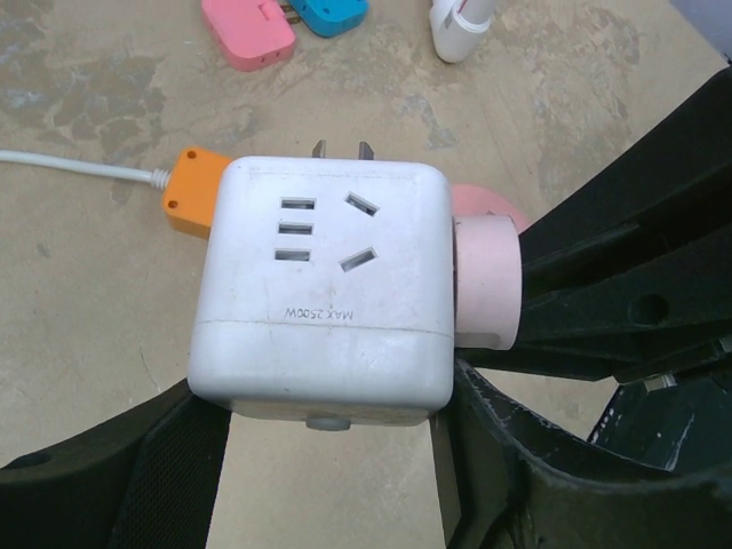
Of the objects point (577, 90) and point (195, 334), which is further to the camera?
point (577, 90)

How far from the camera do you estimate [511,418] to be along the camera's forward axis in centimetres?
9.6

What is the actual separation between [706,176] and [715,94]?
0.062ft

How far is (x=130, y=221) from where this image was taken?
0.324 metres

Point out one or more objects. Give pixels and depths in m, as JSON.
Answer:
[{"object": "white cube adapter", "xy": [323, 286], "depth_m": 0.104}, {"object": "pink adapter", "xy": [248, 29], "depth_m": 0.368}]

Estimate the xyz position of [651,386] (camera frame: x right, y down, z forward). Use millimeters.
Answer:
(100, 39, 171)

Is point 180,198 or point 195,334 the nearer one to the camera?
point 195,334

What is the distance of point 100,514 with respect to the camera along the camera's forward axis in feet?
0.224

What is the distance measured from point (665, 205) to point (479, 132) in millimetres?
317

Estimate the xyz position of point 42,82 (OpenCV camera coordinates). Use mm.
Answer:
(-220, -131, 331)

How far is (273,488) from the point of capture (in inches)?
12.12

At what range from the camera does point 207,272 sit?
0.107m

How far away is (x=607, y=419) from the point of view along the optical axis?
1.268ft

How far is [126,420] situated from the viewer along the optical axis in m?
0.094

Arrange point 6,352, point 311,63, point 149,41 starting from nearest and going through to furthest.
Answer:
point 6,352 → point 149,41 → point 311,63

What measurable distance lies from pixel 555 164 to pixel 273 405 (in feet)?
1.331

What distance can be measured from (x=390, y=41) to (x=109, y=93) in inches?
9.00

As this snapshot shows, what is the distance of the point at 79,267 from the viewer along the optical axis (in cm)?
30.9
